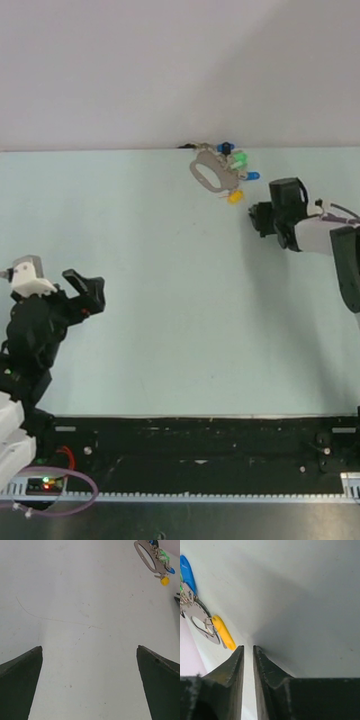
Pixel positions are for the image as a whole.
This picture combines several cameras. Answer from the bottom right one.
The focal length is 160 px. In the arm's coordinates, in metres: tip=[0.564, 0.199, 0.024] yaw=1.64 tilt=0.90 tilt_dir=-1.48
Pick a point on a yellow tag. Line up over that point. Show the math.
Yellow tag: pixel (224, 632)
Spot straight below the gripper: (253, 645)
Gap right in the image ≈ -0.043 m
Gap up in the image ≈ -0.019 m (measured in the arm's xy plane; from this camera angle, the point appears above the landing spot)
Image right, in the arm's axes = (cos(yaw), sin(yaw)) = (cos(1.64), sin(1.64)) = (-0.069, 0.998)
Image up, in the arm's axes = (-sin(yaw), cos(yaw)) = (-0.998, -0.069)
Move = gap right × image right + gap up × image up = -0.043 × (-0.069, 0.998) + (-0.019) × (-0.998, -0.069) = (0.022, -0.042) m
Target = tip + move = (0.564, 0.199) + (0.022, -0.042) = (0.586, 0.157) m
Length of the move = √(0.022² + (-0.042)²) = 0.047 m
Lined up already (within 0.02 m)? 0.047 ≥ 0.02, so no
